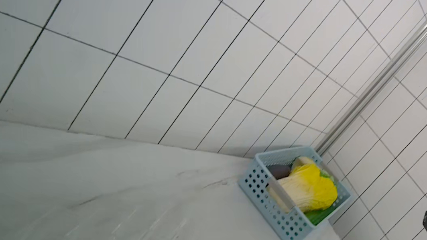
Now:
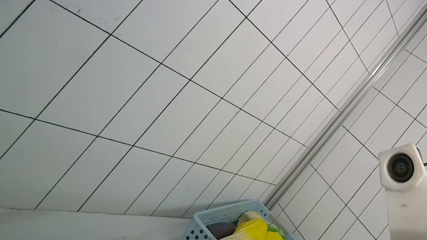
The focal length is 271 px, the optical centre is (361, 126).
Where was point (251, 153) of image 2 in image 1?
[305, 100]
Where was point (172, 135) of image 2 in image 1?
[233, 77]
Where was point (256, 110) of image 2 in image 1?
[310, 56]
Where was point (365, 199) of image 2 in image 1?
[415, 154]
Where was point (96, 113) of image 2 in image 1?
[167, 52]
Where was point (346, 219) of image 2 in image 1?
[395, 172]
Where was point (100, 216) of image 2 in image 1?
[176, 150]
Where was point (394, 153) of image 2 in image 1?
moved
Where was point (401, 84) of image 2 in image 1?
out of view
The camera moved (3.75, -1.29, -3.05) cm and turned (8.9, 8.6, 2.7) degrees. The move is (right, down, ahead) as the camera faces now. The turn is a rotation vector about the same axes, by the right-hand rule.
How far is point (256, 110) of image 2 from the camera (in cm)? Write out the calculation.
In image 1: (310, 56)
Lens distortion: small, but non-square pixels can throw off triangulation
Estimated depth: about 68.8 cm
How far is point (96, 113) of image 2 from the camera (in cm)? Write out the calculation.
In image 1: (167, 52)
Lens distortion: small, but non-square pixels can throw off triangulation
Estimated depth: about 44.6 cm
